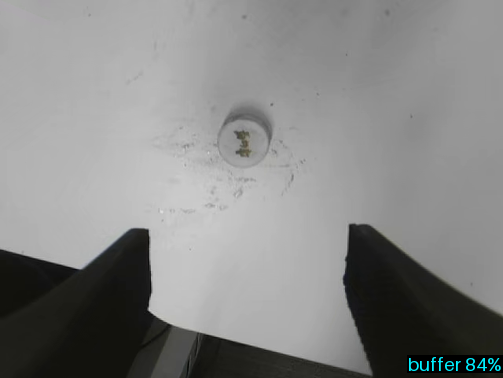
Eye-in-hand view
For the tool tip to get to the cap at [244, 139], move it 0.1cm left, 0.5cm up and 9.6cm forward.
